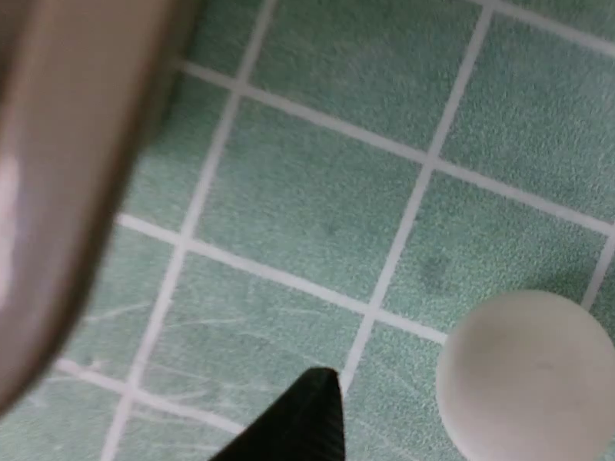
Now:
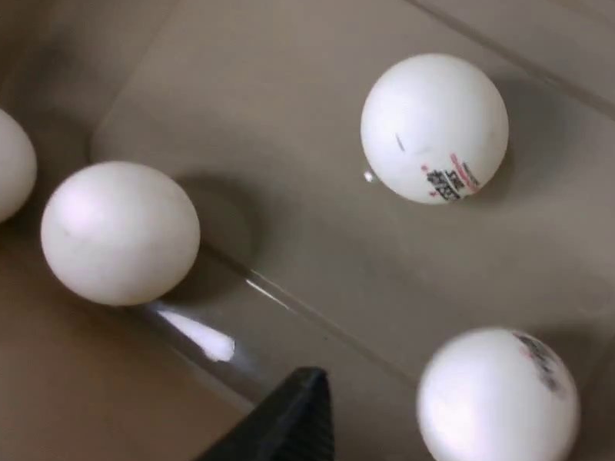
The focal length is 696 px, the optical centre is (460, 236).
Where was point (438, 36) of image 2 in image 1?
out of view
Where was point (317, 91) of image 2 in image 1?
out of view
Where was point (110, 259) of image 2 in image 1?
out of view
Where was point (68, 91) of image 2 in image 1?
out of view
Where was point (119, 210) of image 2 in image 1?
out of view
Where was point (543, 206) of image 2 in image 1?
out of view
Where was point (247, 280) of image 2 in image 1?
out of view
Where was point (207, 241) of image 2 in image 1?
out of view
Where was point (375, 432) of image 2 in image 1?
out of view
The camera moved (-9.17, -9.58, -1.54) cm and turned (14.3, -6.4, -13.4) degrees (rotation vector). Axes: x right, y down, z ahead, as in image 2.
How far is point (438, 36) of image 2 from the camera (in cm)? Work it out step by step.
Same point in image 1: out of view, so can't triangulate
Depth by eye ≈ 20.9 cm
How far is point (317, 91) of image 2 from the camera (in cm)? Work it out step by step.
Same point in image 1: out of view, so can't triangulate
Depth by eye ≈ 21.1 cm
